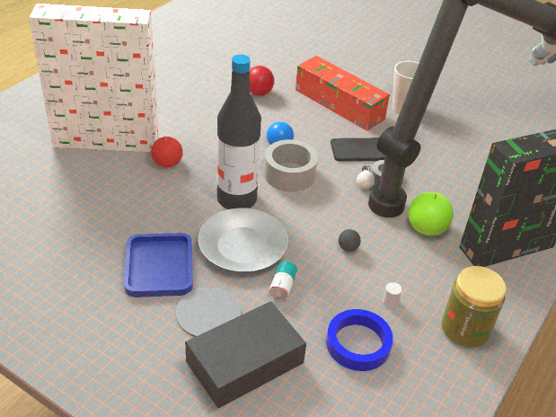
The depth at the bulb seen at x=366, y=178 is 1.42 m.
The depth at the jar seen at x=473, y=306 is 1.11 m.
The depth at pixel x=81, y=93 is 1.39 m.
